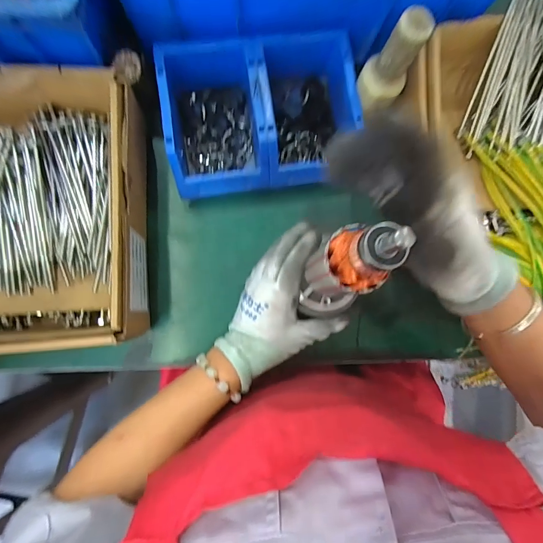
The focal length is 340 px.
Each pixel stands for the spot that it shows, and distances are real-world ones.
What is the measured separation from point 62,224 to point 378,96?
1.176 feet

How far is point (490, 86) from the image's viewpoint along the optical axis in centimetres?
38.6

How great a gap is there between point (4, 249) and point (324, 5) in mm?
419

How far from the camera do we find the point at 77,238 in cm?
34.7

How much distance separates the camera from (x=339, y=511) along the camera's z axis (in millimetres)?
196

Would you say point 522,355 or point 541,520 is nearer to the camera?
point 541,520

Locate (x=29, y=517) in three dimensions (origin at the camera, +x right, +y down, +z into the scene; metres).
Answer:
(-0.190, 0.193, 0.263)

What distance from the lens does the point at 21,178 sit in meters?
0.353

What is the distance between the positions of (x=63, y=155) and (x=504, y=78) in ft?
1.627

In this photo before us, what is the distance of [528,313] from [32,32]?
475mm

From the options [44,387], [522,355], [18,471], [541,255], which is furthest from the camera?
[18,471]

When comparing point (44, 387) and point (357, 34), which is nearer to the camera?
point (357, 34)

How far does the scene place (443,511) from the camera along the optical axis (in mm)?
197

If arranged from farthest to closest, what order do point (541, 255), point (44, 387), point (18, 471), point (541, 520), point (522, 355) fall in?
point (18, 471), point (44, 387), point (541, 255), point (522, 355), point (541, 520)

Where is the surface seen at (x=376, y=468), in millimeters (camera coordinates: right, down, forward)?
(68, 127, 217)

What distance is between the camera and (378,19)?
37.1cm

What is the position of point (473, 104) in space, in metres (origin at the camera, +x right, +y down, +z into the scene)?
(0.238, -0.197, 0.395)

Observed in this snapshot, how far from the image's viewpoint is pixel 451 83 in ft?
1.422

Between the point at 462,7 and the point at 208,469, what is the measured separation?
20.00 inches

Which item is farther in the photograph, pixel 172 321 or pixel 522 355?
pixel 172 321

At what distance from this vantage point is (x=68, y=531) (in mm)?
247

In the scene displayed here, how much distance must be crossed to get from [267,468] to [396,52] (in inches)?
13.99

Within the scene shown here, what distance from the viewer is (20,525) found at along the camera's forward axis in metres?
0.265
